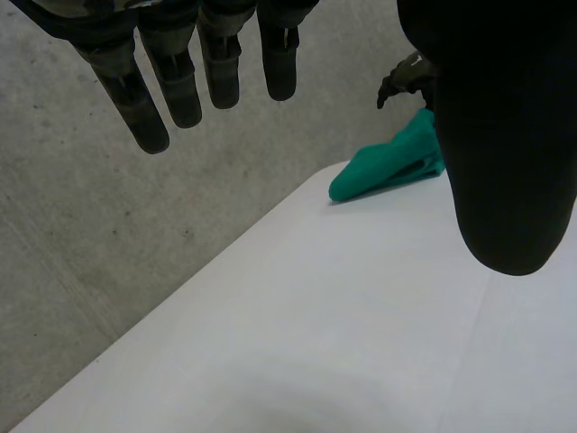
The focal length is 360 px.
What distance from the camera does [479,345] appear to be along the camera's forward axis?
0.797 ft

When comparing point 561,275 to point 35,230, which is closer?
point 561,275

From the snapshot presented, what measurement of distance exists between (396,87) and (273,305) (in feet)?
1.356

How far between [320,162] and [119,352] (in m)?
0.684

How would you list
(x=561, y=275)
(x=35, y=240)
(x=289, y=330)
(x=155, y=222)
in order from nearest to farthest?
(x=561, y=275) → (x=289, y=330) → (x=35, y=240) → (x=155, y=222)

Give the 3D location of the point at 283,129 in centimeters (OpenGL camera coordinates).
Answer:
(-1.5, 23.3, -91.7)

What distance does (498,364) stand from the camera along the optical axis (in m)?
0.223

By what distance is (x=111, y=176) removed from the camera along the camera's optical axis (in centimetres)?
61.6

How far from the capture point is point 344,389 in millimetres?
266

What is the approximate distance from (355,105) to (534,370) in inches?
41.49

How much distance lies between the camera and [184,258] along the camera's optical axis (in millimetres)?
692

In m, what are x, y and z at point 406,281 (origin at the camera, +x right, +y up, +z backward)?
(0.114, -0.061, -0.345)

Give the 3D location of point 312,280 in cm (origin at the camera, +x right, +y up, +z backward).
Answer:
(2.8, -7.6, -43.8)

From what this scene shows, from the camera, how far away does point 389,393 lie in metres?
0.243

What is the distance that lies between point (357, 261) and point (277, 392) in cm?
18.6

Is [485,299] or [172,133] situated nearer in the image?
[485,299]

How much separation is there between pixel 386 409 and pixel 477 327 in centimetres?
9.0

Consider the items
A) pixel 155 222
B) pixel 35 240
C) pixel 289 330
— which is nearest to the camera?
pixel 289 330

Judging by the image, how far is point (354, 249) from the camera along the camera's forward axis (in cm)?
45.7

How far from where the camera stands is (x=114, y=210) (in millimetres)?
613

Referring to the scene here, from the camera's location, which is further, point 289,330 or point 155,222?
point 155,222

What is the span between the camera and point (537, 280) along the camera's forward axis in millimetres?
268

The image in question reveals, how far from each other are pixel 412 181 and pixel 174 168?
0.446 meters
